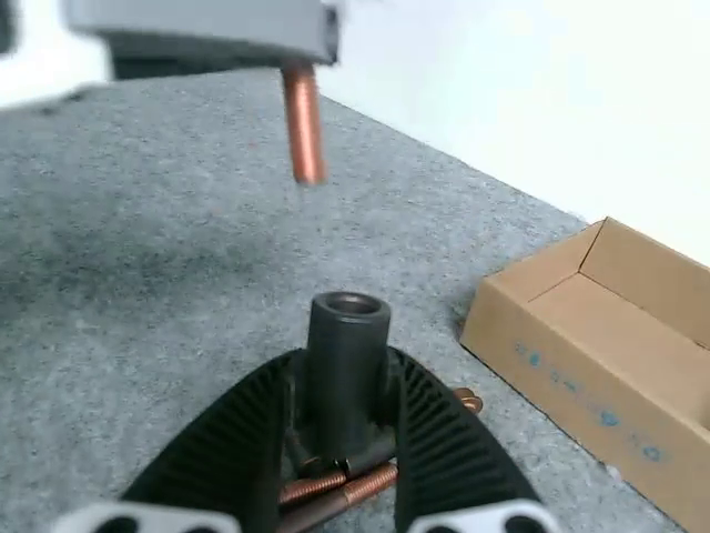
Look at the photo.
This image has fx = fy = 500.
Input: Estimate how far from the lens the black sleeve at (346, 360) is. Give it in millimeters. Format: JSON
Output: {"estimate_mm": 114}
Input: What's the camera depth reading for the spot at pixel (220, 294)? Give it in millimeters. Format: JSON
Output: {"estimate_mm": 308}
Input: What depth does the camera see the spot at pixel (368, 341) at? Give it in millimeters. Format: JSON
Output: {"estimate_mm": 114}
